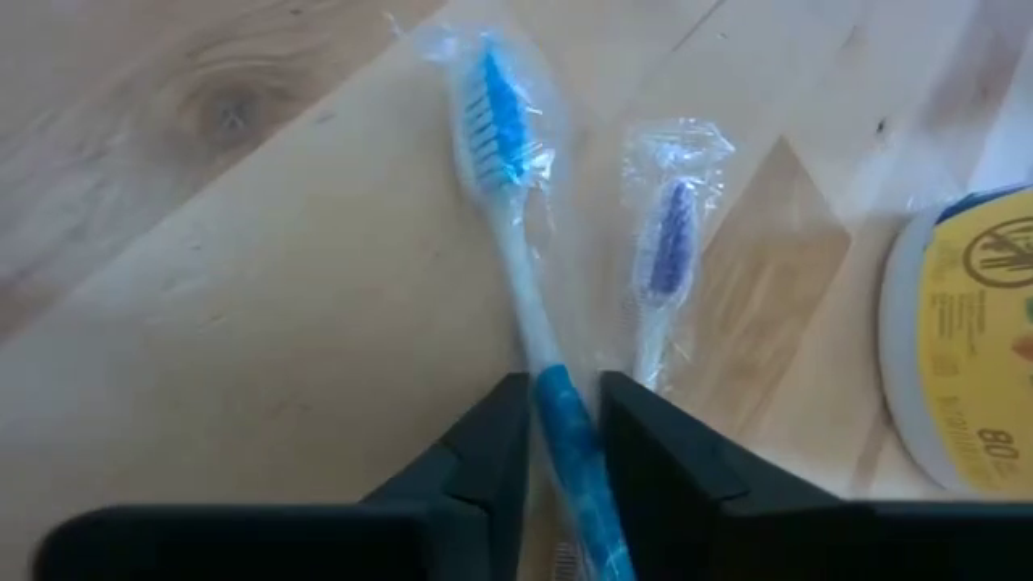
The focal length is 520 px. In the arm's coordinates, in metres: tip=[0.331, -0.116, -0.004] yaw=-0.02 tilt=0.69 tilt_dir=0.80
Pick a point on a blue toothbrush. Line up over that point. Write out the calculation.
Blue toothbrush: at (520, 257)
Where the gripper would land: (564, 386)
Offset right in the image: about -0.011 m
Offset up in the image: about 0.027 m
Image right, in the arm's axes = (cos(yaw), sin(yaw)) = (cos(-0.02), sin(-0.02)) = (1.000, -0.020)
Image up, in the arm's axes = (-sin(yaw), cos(yaw)) = (0.020, 1.000)
Move = offset right * image right + offset up * image up = -0.011 * (1.000, -0.020) + 0.027 * (0.020, 1.000) = (-0.010, 0.027) m
Goal = tip + move = (0.331, -0.116) + (-0.010, 0.027) = (0.321, -0.089) m
Distance to move = sqrt((-0.010)^2 + 0.027^2) = 0.029 m
Lined up before the move (within 0.02 m)? 0.029 >= 0.02, so no
